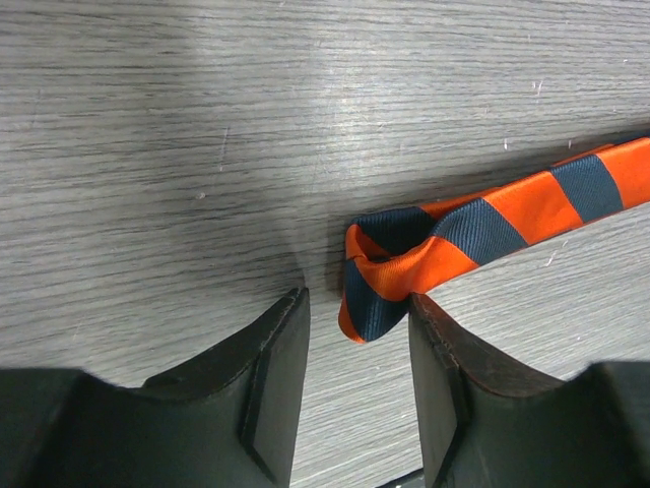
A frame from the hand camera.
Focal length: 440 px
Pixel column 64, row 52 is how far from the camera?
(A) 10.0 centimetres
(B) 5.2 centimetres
(A)
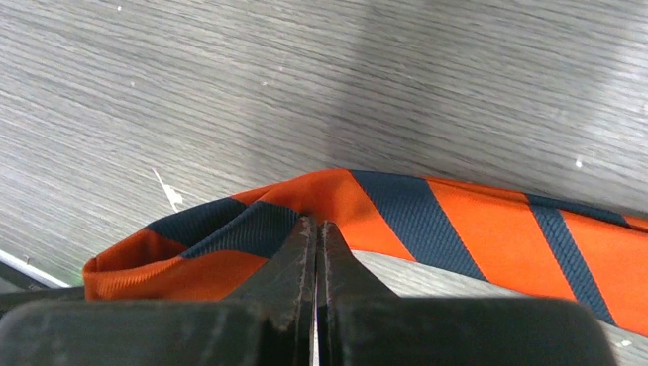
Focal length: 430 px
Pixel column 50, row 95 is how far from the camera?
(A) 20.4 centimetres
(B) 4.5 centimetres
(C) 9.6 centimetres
(A)
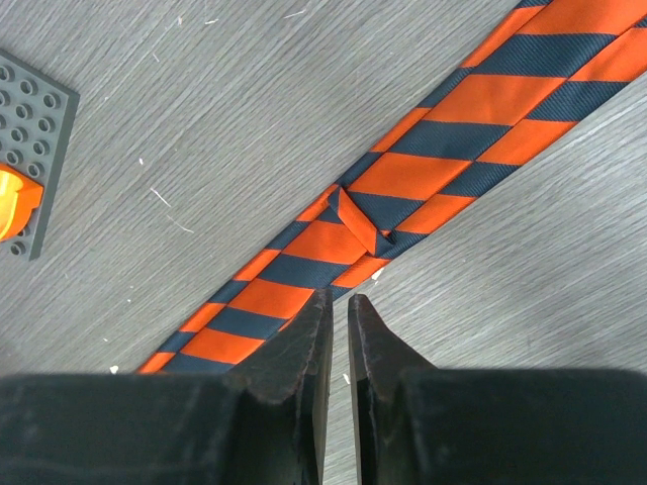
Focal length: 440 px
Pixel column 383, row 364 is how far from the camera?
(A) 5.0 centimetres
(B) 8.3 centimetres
(B)
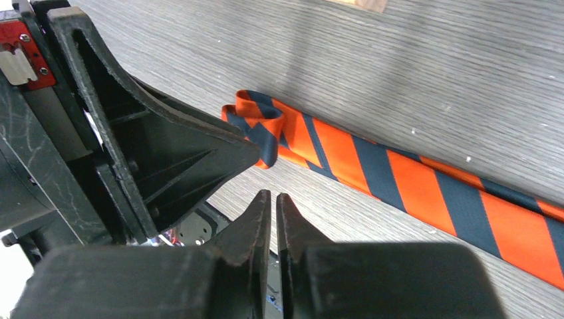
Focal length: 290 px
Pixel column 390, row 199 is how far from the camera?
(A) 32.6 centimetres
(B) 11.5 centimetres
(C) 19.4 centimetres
(C)
